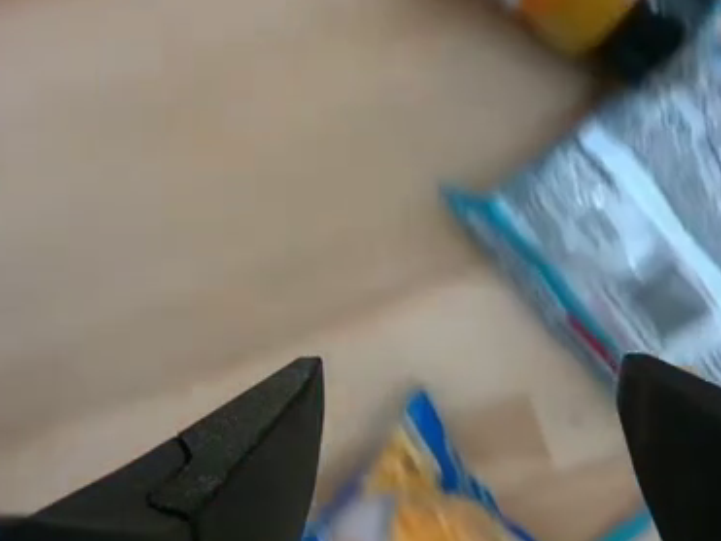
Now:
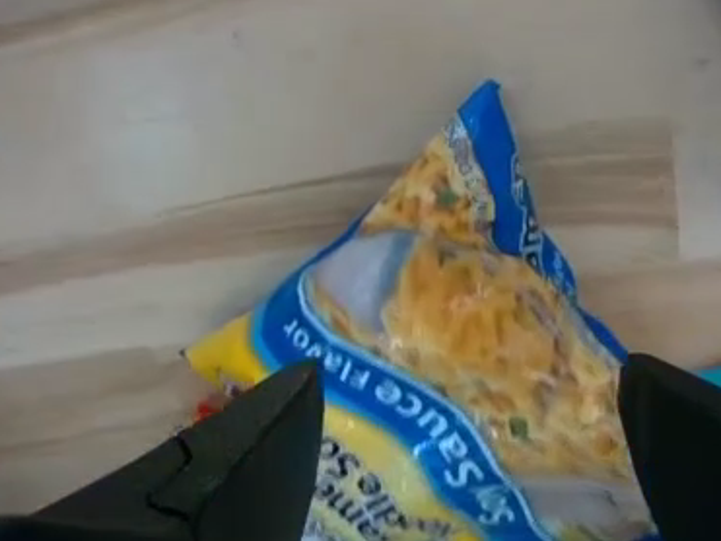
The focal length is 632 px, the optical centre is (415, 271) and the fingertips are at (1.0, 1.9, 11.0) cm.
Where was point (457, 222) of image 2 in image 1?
[420, 481]
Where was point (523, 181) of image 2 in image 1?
[452, 446]
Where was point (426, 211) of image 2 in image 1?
[400, 478]
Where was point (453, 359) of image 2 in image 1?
out of view
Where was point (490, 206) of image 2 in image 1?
[437, 466]
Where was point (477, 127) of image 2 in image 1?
[419, 419]
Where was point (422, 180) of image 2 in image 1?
[394, 458]
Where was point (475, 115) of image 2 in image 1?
[416, 412]
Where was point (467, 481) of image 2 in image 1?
out of view
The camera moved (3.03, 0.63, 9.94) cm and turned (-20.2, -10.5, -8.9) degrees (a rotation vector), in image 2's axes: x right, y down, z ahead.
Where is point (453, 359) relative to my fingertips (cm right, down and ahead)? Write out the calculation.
In image 1: out of view, so can't triangulate
Estimated depth ~ 15.6 cm
Right of the camera = (x - centre x) * depth / focal length = (453 - 415) * 15.6 / 632 = 0.9 cm
Down from the camera = (y - centre y) * depth / focal length = (359 - 271) * 15.6 / 632 = 2.2 cm
Offset = (right, down, depth) - fingertips = (0.9, 2.2, 15.6) - (1.0, 1.9, 11.0) = (-0.1, 0.3, 4.6) cm
Between the fingers? no
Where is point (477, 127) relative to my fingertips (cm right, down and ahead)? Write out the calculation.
In image 1: (419, 419)
Lens distortion: small
With the camera's turn undone = (419, 419) rotated by (20.2, 10.5, 8.9) degrees = (530, 202)
Parallax in y = 202 - 127 = 75 px
Pixels from centre = 202 - 271 = -69 px
Depth = (focal length * move down - pixels from centre * move ahead) / parallax = (632 * 0.63 - (-69) * 9.94) / 75 = (398.16 - (-685.86)) / 75 = 1084.02 / 75 = 14.5 cm
Right of the camera = (x - centre x) * depth / focal length = (477 - 415) * 14.5 / 632 = 1.4 cm
Down from the camera = (y - centre y) * depth / focal length = (127 - 271) * 14.5 / 632 = -3.3 cm
Offset = (right, down, depth) - fingertips = (1.4, -3.3, 14.5) - (1.0, 1.9, 11.0) = (0.4, -5.2, 3.5) cm
Between the fingers? no
